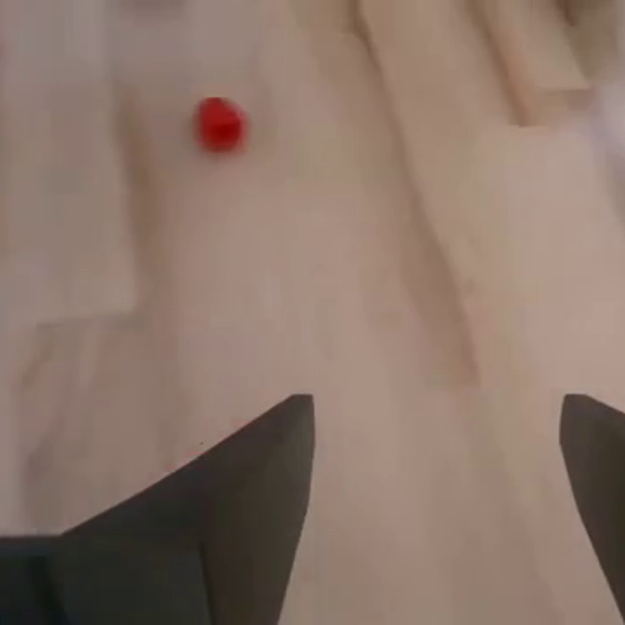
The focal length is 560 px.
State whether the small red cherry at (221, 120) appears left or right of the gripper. left
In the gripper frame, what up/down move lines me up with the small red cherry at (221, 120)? up 4.9 centimetres
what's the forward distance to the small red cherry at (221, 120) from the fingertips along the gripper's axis 17.4 centimetres
